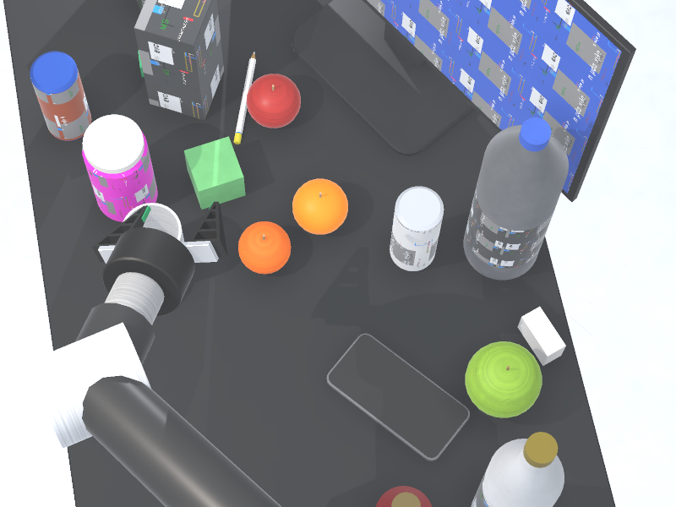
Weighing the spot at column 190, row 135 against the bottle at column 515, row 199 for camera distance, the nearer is the bottle at column 515, row 199.
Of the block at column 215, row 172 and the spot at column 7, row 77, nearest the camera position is the block at column 215, row 172.
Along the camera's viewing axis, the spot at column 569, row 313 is 2.62 m out.
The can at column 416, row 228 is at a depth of 1.76 m.
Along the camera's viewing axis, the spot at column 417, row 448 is 1.80 m out.
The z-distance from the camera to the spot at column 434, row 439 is 1.80 m.
